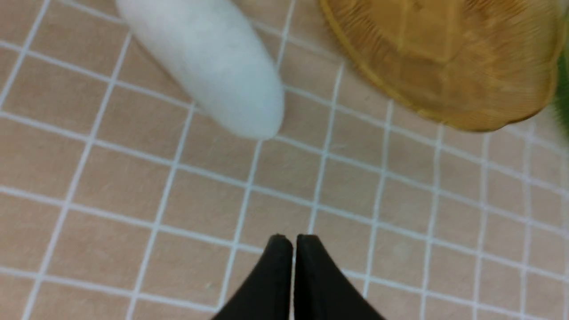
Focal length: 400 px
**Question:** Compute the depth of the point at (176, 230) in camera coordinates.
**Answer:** Roughly 23.7 cm.

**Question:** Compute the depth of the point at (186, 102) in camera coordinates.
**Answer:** Roughly 25.5 cm.

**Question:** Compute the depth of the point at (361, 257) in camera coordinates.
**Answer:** Roughly 27.8 cm.

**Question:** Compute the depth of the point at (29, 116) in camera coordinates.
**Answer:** Roughly 22.1 cm.

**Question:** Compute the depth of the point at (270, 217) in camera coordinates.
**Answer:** Roughly 26.0 cm.

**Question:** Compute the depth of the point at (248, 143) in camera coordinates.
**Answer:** Roughly 26.5 cm.

